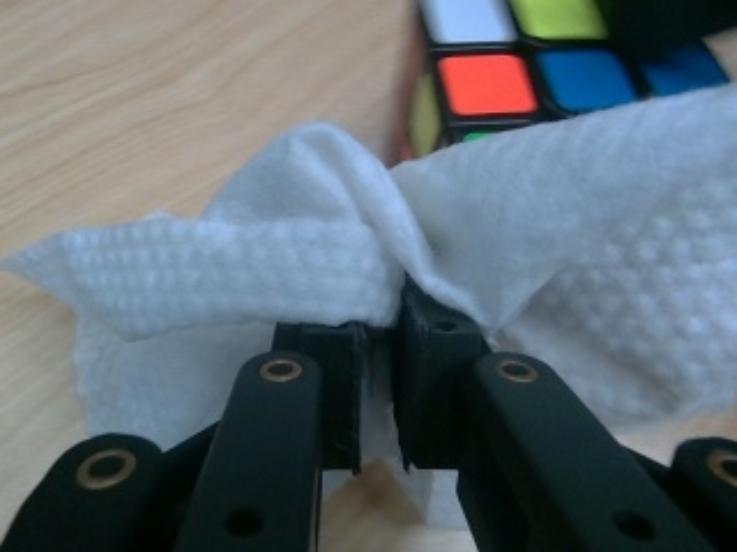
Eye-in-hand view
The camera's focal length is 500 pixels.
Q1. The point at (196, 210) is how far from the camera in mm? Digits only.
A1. 140

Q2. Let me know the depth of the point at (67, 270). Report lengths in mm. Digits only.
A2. 77

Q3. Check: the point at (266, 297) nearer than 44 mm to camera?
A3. no

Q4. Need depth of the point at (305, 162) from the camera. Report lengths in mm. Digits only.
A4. 64

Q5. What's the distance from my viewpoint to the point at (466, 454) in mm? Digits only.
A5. 68

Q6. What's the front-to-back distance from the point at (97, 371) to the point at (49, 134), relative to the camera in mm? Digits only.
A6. 51

